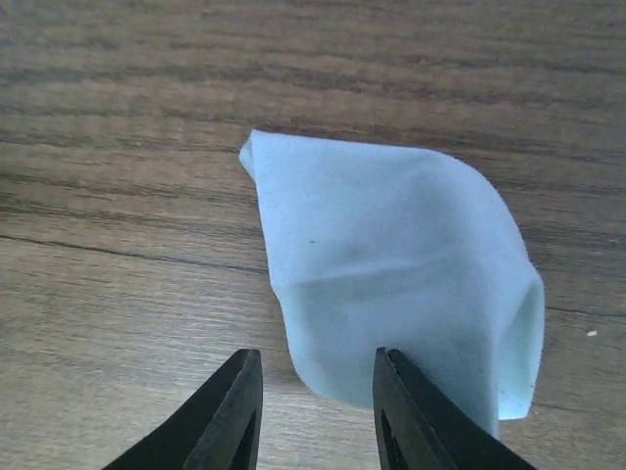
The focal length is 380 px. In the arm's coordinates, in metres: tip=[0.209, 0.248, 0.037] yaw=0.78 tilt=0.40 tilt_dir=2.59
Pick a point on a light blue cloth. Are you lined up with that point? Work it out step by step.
Light blue cloth: at (396, 250)
Spot straight below the gripper: (322, 352)
Gap right in the picture ~ 0.020 m
Gap up in the picture ~ 0.030 m
Picture right, in the arm's axes = (cos(yaw), sin(yaw)) = (cos(0.78), sin(0.78)) = (0.711, 0.703)
Picture up, in the arm's axes = (-sin(yaw), cos(yaw)) = (-0.703, 0.711)
Move = gap right * picture right + gap up * picture up = 0.020 * (0.711, 0.703) + 0.030 * (-0.703, 0.711) = (-0.007, 0.035) m
Target = tip + move = (0.209, 0.248) + (-0.007, 0.035) = (0.202, 0.283) m
Length of the move = sqrt((-0.007)**2 + 0.035**2) = 0.036 m
Lined up (within 0.02 m)? 0.036 >= 0.02, so no
